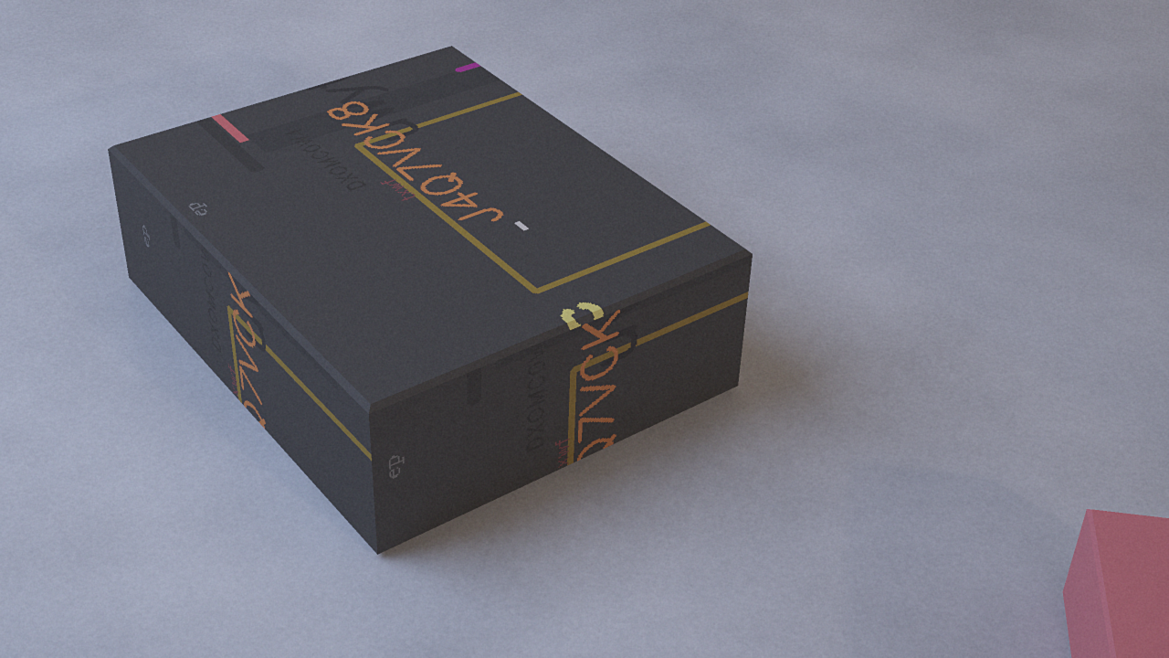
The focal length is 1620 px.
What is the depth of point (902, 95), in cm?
34.6
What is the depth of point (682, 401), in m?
0.255
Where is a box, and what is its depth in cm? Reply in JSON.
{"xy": [428, 285], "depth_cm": 23.6}
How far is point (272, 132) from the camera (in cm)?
27.1
